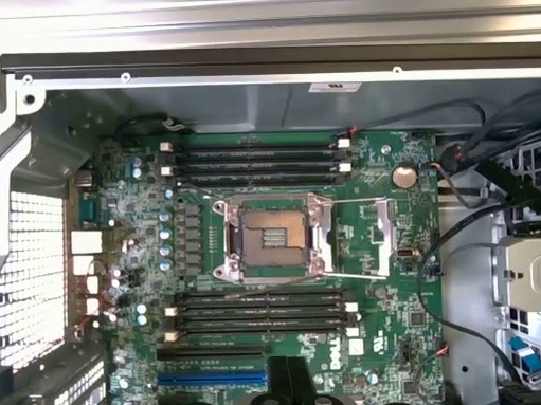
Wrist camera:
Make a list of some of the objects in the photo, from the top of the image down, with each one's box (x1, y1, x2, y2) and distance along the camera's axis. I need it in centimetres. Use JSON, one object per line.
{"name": "black cable", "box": [357, 98, 487, 131], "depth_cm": 26.9}
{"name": "black RAM slot", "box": [175, 144, 338, 158], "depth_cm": 35.8}
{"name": "black cable", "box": [430, 162, 487, 209], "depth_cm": 33.1}
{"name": "black RAM slot", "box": [179, 174, 346, 188], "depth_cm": 35.8}
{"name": "black cable", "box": [416, 203, 522, 383], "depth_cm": 33.1}
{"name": "black RAM slot", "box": [177, 287, 345, 299], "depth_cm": 35.4}
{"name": "black RAM slot", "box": [175, 297, 340, 310], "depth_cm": 35.2}
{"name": "black RAM slot", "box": [179, 307, 344, 321], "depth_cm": 35.4}
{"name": "black RAM slot", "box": [157, 346, 266, 362], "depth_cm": 35.0}
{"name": "blue expansion slot", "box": [158, 370, 266, 386], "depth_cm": 34.7}

